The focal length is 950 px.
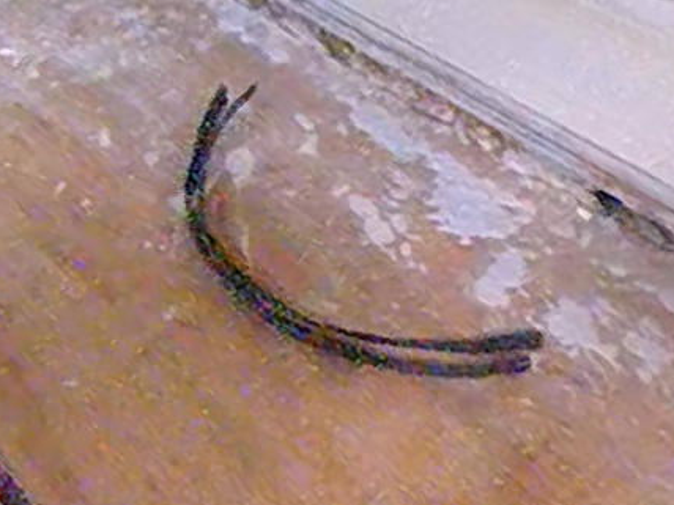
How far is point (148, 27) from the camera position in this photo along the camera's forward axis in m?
0.599

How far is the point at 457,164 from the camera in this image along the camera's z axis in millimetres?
508

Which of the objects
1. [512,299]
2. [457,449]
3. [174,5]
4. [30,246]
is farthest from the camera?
[174,5]

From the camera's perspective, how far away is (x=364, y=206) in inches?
19.49

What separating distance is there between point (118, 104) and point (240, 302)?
0.532 feet

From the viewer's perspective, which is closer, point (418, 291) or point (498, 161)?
point (418, 291)

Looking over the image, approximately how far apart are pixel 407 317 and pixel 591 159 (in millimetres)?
113

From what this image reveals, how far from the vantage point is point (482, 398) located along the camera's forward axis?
0.419 metres

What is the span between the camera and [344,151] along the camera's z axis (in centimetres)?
52.4

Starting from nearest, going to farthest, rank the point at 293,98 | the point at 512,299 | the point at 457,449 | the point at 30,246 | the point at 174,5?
the point at 457,449, the point at 512,299, the point at 30,246, the point at 293,98, the point at 174,5

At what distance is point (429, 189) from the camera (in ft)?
1.640

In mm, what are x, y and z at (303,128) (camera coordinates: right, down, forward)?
(-19, -71, 538)

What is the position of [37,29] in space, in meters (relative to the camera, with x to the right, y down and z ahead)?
(-0.191, -0.142, 0.598)

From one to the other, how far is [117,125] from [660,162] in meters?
0.296

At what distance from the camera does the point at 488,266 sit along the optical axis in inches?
18.29

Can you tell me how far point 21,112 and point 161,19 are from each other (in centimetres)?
11.2

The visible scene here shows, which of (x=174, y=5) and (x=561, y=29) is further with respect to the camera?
(x=174, y=5)

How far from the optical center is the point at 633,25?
50.4 cm

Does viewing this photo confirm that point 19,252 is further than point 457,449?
Yes

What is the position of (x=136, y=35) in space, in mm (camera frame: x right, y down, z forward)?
(-126, -137, 594)

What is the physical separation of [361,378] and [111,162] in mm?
198

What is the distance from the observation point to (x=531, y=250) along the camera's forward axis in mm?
471

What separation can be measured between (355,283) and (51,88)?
0.235 metres
